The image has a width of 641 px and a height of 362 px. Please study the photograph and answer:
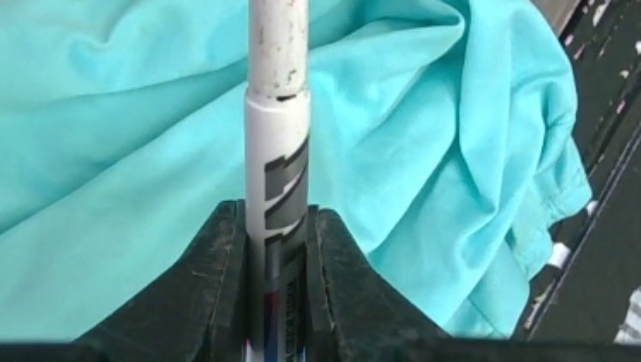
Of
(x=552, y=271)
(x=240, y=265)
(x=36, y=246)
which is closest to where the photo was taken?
(x=240, y=265)

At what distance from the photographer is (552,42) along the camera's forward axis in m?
0.32

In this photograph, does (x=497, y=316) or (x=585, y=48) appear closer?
(x=497, y=316)

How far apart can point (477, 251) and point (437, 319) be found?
0.107 ft

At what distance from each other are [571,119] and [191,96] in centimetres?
16.9

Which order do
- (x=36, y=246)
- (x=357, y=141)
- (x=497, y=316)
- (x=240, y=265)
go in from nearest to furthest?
(x=240, y=265), (x=36, y=246), (x=357, y=141), (x=497, y=316)

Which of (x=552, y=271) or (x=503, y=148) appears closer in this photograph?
(x=503, y=148)

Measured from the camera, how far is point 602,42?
1.229 feet

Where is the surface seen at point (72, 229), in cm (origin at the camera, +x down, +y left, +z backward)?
(1.8, 9.5, -28.1)

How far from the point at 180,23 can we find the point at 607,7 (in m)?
0.22

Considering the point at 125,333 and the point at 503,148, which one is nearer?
the point at 125,333

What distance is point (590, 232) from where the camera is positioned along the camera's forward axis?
0.38 m

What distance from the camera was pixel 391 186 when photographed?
1.003 feet

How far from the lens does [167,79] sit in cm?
29.8

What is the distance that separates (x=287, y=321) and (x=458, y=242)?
7.76 inches

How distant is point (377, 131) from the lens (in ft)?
1.02

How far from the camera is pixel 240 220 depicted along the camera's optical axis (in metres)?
0.13

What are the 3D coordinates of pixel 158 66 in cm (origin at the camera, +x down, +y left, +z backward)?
(-4.6, 6.5, -29.3)

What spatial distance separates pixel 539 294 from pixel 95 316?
21.2 cm

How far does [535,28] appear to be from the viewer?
31.2 centimetres

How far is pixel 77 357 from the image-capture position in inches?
1.49

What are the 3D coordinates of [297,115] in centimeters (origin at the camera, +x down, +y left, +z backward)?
(-0.9, 0.3, -10.6)
